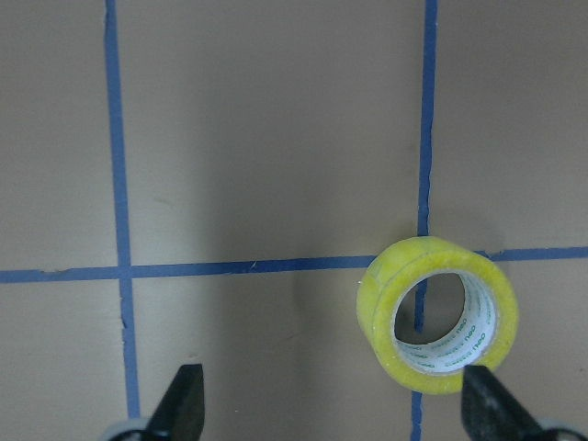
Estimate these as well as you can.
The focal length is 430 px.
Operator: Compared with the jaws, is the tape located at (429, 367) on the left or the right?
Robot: The tape located at (429, 367)? right.
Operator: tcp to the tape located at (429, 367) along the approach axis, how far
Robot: Roughly 16.0 cm ahead of the tips.
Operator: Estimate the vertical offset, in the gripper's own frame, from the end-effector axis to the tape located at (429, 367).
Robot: It's 7.3 cm down.
